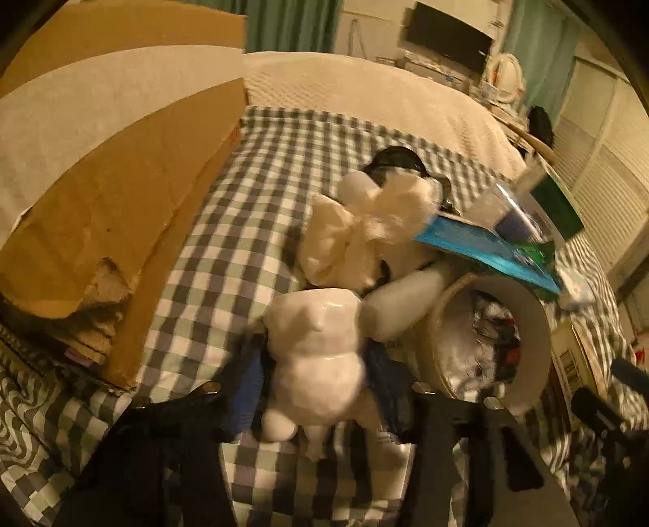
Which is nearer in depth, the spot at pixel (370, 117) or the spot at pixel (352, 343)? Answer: spot at pixel (352, 343)
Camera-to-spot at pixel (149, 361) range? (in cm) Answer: 9.8
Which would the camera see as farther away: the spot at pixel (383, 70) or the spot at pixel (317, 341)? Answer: spot at pixel (383, 70)
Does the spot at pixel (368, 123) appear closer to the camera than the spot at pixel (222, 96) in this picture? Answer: Nope.
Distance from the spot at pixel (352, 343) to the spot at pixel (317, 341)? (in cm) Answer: 1.5
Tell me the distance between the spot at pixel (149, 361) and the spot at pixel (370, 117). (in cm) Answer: 35.6
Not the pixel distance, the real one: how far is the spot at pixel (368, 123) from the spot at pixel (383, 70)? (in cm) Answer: 26.3
